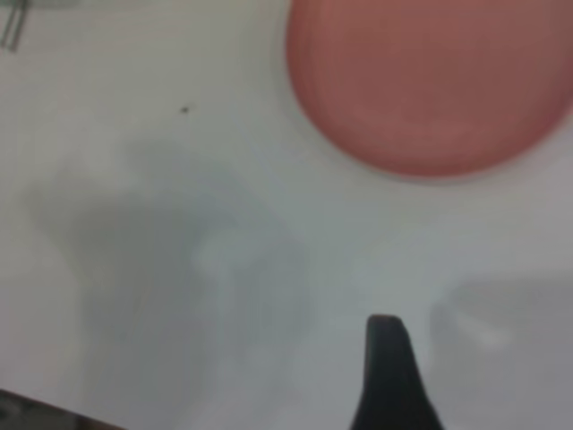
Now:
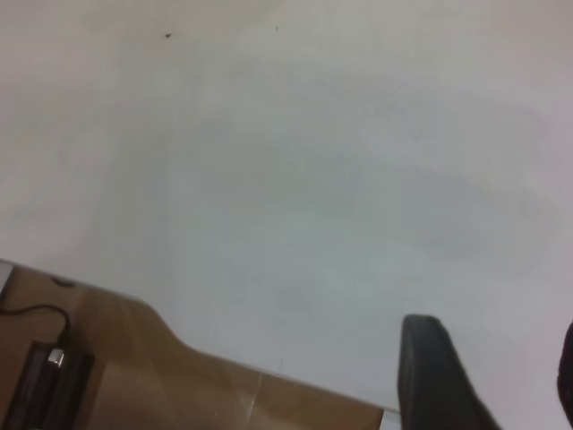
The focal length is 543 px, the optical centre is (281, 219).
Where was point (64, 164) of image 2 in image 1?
[92, 288]
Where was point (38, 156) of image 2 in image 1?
[65, 280]
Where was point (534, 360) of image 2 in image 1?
out of view
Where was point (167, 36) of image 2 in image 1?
[182, 107]
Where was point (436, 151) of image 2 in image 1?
[539, 239]
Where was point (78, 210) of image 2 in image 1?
[114, 344]
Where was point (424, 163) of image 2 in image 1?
[524, 257]
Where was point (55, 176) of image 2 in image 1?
[85, 303]
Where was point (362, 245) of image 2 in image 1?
[446, 378]
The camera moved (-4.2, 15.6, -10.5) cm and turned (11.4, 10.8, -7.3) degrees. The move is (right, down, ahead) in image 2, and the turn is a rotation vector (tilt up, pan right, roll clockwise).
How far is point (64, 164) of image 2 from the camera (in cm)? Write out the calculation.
Same point in image 1: (92, 288)
Lens distortion: small
Corrected for the turn = (92, 288) rotated by (-11.4, -10.8, 7.3) degrees = (-60, 379)
Disparity in y = 379 - 164 = 215 px
Pixels from centre = 379 - 219 = 160 px
Depth = (focal length · move down - pixels from centre · move ahead) / disparity = (543 · 15.6 - 160 · (-10.5)) / 215 = (8470.8 - (-1680)) / 215 = 10150.8 / 215 = 47.2 cm
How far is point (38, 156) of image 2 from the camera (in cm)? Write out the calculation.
Same point in image 1: (65, 280)
Lens distortion: small
Corrected for the turn = (65, 280) rotated by (-11.4, -10.8, 7.3) degrees = (-92, 366)
Disparity in y = 366 - 156 = 210 px
Pixels from centre = 366 - 219 = 147 px
Depth = (focal length · move down - pixels from centre · move ahead) / disparity = (543 · 15.6 - 147 · (-10.5)) / 210 = (8470.8 - (-1543.5)) / 210 = 10014.3 / 210 = 47.7 cm
